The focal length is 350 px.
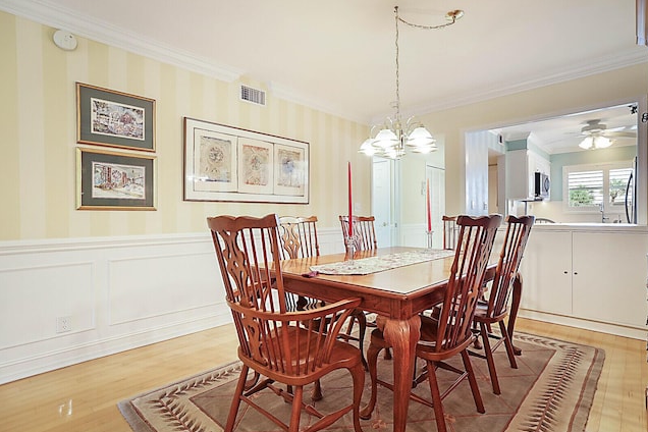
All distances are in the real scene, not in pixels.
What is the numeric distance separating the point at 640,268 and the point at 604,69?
1798mm

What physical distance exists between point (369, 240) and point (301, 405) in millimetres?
2023

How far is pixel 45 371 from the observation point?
7.72 feet

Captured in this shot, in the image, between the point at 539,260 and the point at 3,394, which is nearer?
the point at 3,394

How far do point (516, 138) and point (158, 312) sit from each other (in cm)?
492

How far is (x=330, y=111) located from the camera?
14.7ft

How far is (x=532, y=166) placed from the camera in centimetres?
499

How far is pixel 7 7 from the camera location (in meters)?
2.24

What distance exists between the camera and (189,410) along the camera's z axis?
189cm

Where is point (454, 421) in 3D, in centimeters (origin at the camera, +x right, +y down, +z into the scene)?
(66, 104, 176)

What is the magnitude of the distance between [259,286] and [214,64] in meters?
2.62

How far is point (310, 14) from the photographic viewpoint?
2.47m

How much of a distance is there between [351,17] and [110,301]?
2768 millimetres

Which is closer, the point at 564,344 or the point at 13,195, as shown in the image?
the point at 13,195

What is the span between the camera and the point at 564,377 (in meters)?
2.24

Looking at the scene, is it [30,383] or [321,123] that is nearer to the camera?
[30,383]

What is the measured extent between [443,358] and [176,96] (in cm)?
291

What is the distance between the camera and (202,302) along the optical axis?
3.28 m

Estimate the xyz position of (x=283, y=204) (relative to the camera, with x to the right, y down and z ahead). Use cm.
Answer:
(-45, -13, 393)

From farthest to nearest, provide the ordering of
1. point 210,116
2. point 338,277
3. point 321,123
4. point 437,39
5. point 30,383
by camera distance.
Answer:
point 321,123 > point 210,116 > point 437,39 > point 30,383 > point 338,277

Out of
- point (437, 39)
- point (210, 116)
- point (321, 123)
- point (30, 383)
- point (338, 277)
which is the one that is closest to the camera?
point (338, 277)

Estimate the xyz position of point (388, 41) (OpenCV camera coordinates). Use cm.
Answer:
(52, -142, 284)

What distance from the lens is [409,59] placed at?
10.4 feet
